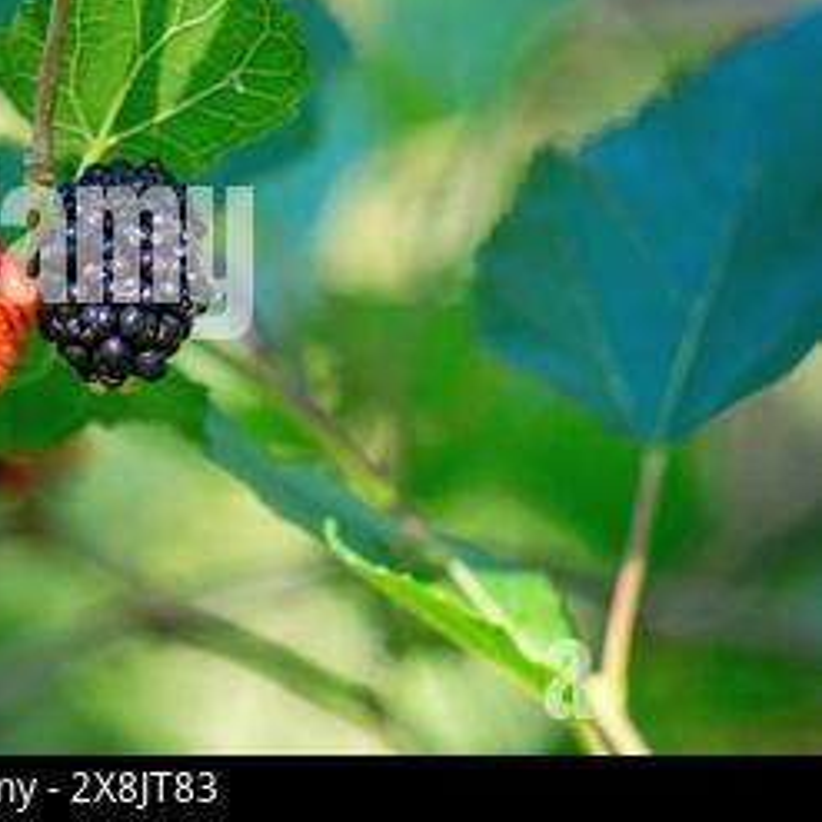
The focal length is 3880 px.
Guess the length of the brown twig @ column 627, row 614. Round it. Say it as you would aloud. one inch
What's the distance from my viewpoint to the mulberry fruit cluster @ column 121, row 274? Round it. Say it as you would aloud. eleven inches
how far the mulberry fruit cluster @ column 121, row 274 from the brown twig @ column 627, row 614
Round it. Say it as you would aloud. three inches
